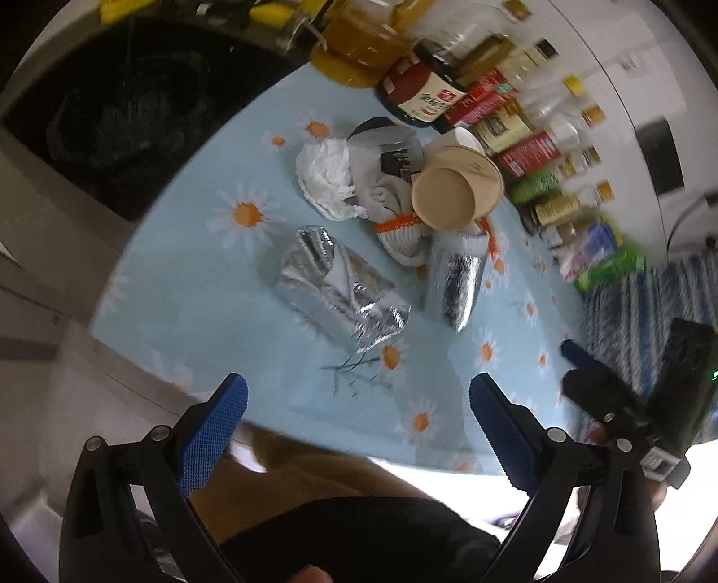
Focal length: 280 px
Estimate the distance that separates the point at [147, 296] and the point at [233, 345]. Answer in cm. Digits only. 7.6
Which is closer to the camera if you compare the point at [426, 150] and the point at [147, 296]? point at [147, 296]
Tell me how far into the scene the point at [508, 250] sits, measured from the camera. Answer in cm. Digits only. 40.2
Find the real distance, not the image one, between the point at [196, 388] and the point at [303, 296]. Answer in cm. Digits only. 10.3
